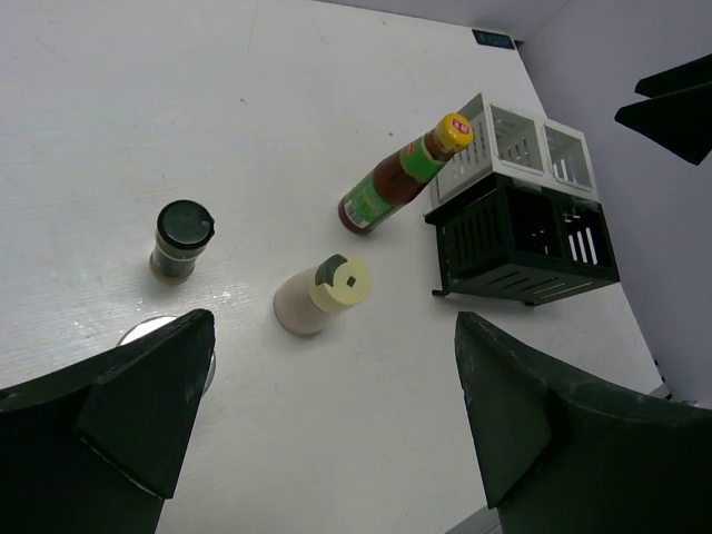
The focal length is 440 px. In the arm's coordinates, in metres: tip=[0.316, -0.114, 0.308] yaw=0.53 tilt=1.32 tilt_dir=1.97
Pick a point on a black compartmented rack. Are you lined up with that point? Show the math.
Black compartmented rack: pixel (501, 234)
Spot straight below the gripper: (188, 403)
Gap right in the image ≈ 0.275 m
Gap up in the image ≈ 0.178 m
Image right, in the arm's axes = (cos(yaw), sin(yaw)) = (cos(0.53), sin(0.53)) = (0.863, 0.506)
Image up, in the arm's axes = (-sin(yaw), cos(yaw)) = (-0.506, 0.863)
Move = gap right * image right + gap up * image up = 0.275 * (0.863, 0.506) + 0.178 * (-0.506, 0.863) = (0.147, 0.293) m
Goal = tip + move = (0.316, -0.114) + (0.147, 0.293) = (0.463, 0.179) m
Length of the move = sqrt(0.147^2 + 0.293^2) = 0.328 m
Lined up (within 0.02 m)? 0.328 >= 0.02, so no
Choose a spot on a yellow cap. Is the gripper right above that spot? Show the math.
Yellow cap: pixel (339, 284)
Spot straight below the gripper: (188, 403)
Gap right in the image ≈ 0.093 m
Gap up in the image ≈ 0.094 m
Image right, in the arm's axes = (cos(yaw), sin(yaw)) = (cos(0.53), sin(0.53)) = (0.863, 0.506)
Image up, in the arm's axes = (-sin(yaw), cos(yaw)) = (-0.506, 0.863)
Move = gap right * image right + gap up * image up = 0.093 * (0.863, 0.506) + 0.094 * (-0.506, 0.863) = (0.033, 0.128) m
Goal = tip + move = (0.316, -0.114) + (0.033, 0.128) = (0.349, 0.014) m
Length of the move = sqrt(0.033^2 + 0.128^2) = 0.132 m
Lined up (within 0.02 m)? 0.132 >= 0.02, so no
